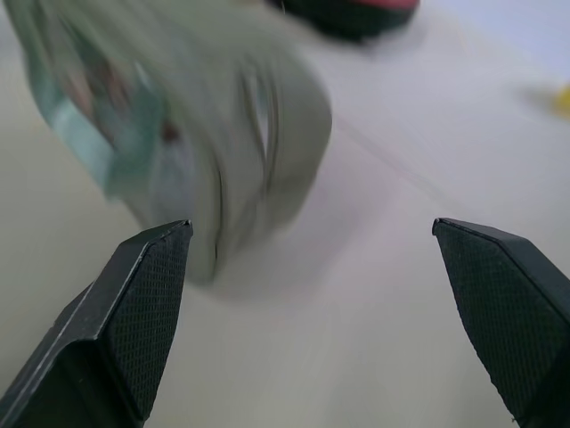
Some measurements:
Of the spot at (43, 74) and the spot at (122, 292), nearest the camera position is the spot at (122, 292).
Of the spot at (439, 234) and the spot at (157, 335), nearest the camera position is the spot at (157, 335).
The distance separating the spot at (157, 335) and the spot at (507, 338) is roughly 0.072 m.
